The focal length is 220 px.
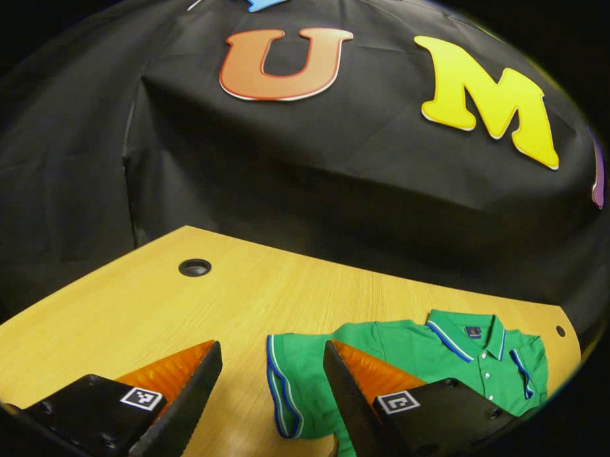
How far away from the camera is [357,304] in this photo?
26.9 cm

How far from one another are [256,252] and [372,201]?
0.233 m

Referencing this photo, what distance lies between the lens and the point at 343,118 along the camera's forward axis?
32.3cm

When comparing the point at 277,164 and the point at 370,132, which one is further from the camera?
the point at 277,164

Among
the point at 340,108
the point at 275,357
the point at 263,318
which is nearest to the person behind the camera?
the point at 275,357

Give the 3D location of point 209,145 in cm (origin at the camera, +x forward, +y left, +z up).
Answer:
(40.8, 20.9, 21.6)

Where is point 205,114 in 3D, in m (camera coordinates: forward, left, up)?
(0.372, 0.211, 0.295)

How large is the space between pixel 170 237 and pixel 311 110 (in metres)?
0.400

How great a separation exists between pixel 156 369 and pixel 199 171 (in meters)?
0.483

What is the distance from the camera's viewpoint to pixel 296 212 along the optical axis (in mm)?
423

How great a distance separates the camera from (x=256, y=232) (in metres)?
0.473

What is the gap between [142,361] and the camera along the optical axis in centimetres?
12.6

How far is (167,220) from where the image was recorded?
0.520 m

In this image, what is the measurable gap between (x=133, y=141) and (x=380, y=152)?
0.601m

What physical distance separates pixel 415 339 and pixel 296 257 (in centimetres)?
24.7

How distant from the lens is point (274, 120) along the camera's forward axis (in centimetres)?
35.4

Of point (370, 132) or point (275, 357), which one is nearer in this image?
point (275, 357)

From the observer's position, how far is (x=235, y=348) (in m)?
0.180

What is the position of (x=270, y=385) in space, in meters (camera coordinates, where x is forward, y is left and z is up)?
(0.144, 0.026, -0.165)

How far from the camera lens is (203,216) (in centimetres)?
49.7

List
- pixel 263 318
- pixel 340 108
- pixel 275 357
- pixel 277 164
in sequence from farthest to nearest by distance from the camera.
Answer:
pixel 277 164
pixel 340 108
pixel 263 318
pixel 275 357

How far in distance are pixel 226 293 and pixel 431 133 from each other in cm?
43.1

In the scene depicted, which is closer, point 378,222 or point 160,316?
point 160,316
